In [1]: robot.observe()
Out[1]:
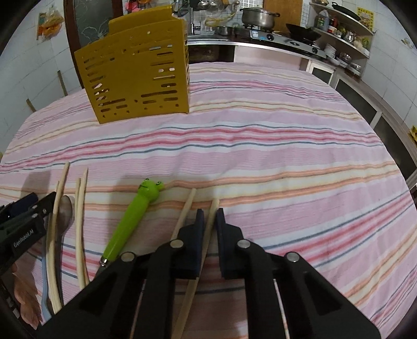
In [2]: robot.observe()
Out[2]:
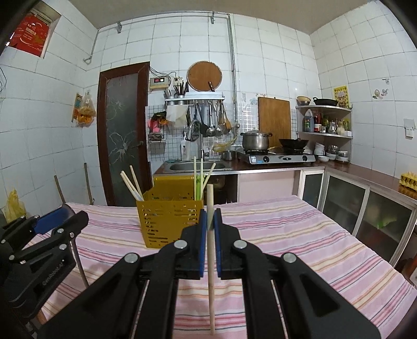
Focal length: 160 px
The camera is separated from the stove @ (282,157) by 123.8 cm.
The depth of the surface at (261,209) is 51.5 cm.
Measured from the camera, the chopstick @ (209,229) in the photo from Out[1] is 11.6 cm away.
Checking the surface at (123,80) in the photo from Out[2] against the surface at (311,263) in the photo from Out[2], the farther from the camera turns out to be the surface at (123,80) in the photo from Out[2].
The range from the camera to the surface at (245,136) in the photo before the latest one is 17.5 cm.
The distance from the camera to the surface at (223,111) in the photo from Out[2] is 152.7 cm.
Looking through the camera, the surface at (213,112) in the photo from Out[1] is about 20.3 cm away.
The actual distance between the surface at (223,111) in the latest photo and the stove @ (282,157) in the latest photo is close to 72.9 cm.
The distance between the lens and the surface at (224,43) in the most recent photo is 141.3 cm.
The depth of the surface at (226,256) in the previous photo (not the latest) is 7.3 cm.
